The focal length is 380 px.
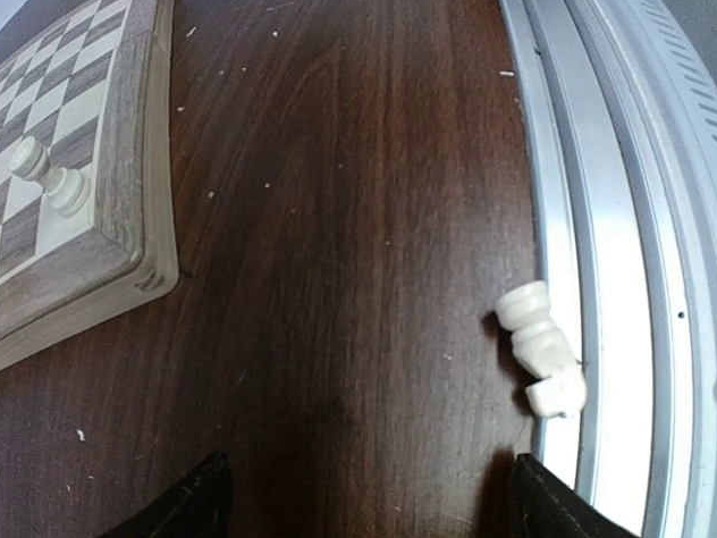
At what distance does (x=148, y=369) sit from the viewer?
11.6 centimetres

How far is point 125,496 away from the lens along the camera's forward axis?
0.326 feet

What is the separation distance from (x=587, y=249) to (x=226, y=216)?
0.127 meters

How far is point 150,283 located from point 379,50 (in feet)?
0.458

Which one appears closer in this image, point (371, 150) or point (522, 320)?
point (522, 320)

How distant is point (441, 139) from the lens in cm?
13.6

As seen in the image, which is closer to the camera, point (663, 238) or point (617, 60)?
point (663, 238)

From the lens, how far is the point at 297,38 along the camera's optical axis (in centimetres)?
17.1

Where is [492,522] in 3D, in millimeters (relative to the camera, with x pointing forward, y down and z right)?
(87, 71, 38)

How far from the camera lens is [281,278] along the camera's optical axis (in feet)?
0.400

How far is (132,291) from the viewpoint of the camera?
115mm

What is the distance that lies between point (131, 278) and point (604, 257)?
0.156 meters

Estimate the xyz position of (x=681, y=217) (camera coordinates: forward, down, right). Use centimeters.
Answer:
(11.0, -2.1, 12.4)

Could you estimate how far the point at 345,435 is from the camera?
102 mm

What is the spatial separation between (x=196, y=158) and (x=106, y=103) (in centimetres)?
5.5

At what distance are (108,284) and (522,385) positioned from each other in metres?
0.132

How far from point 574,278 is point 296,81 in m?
0.139

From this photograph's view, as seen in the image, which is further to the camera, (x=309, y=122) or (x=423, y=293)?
(x=309, y=122)

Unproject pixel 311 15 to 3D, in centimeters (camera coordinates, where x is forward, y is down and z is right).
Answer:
(17.9, -14.0, -2.7)

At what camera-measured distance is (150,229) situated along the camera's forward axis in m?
0.115

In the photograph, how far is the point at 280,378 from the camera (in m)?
0.110
